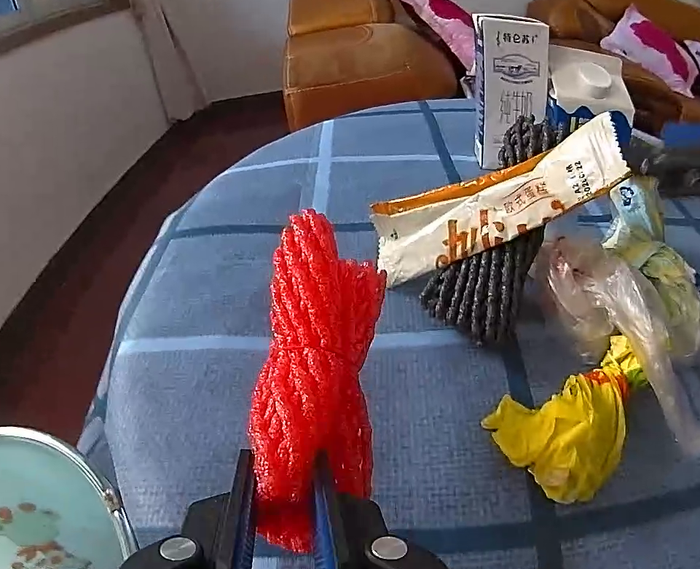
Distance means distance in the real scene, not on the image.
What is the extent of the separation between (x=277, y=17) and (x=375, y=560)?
260.4 cm

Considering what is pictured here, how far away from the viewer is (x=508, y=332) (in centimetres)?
19.9

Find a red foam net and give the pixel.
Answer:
[317,363]

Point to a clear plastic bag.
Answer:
(602, 304)

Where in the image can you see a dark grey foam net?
(489, 283)

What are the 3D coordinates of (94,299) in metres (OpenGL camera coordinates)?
(-0.843, -0.029, -1.325)

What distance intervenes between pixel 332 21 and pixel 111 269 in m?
1.118

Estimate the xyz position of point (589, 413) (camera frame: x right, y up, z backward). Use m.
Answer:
(0.086, -0.041, -0.137)

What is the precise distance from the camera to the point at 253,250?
0.283 metres

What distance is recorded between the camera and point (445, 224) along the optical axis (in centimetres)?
22.0

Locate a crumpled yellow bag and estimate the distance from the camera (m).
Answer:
(569, 436), 0.135 m

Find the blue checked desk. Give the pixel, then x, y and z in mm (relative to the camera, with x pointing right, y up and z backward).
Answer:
[208,283], at (-84, 2, -259)

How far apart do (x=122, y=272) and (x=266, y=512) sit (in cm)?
154.1

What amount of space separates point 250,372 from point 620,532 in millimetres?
180

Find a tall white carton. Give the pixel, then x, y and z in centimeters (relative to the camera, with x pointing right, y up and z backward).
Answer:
(510, 86), at (13.1, 16.0, -31.9)

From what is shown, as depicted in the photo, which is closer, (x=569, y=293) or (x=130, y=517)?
(x=130, y=517)

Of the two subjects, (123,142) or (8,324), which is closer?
(8,324)

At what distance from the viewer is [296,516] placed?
0.100 m

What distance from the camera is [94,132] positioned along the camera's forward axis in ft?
5.251

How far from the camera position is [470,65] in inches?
48.70

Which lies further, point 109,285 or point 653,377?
point 109,285

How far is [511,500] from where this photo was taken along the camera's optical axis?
152 millimetres

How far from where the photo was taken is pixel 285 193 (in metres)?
0.342
